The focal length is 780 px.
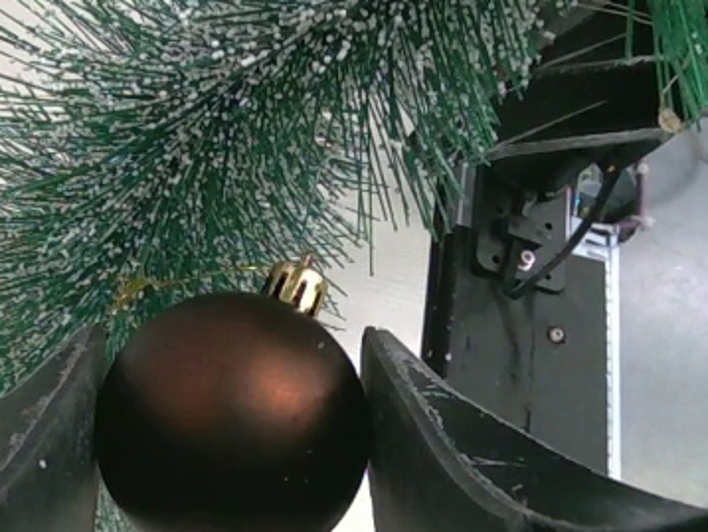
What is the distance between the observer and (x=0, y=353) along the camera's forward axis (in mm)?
197

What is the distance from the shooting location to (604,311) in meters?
0.57

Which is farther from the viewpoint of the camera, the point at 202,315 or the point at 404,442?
the point at 202,315

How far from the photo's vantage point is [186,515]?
118 millimetres

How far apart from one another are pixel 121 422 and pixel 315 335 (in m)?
0.04

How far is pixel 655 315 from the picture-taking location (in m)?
0.59

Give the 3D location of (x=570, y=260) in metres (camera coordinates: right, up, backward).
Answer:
(0.153, 0.004, -0.578)

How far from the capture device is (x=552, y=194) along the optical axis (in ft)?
1.87

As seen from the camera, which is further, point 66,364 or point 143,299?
point 143,299

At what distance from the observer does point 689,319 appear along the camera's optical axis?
60.1 centimetres

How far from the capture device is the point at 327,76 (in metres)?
0.14

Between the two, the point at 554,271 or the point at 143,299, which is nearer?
the point at 143,299

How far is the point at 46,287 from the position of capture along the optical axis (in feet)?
0.58

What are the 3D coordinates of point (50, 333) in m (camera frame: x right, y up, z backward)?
(-0.076, -0.017, -0.186)

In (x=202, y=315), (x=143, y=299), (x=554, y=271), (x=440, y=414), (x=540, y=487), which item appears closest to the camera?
(x=540, y=487)

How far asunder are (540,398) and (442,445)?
17.79 inches

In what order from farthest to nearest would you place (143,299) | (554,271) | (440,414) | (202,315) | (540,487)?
(554,271) → (143,299) → (202,315) → (440,414) → (540,487)

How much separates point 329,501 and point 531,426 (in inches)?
16.17

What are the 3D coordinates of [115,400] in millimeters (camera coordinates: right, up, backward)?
(-38, -22, -121)

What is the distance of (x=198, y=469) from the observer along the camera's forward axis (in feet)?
0.38

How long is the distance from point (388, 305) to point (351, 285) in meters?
0.03

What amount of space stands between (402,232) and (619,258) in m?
0.17

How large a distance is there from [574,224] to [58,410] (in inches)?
20.70
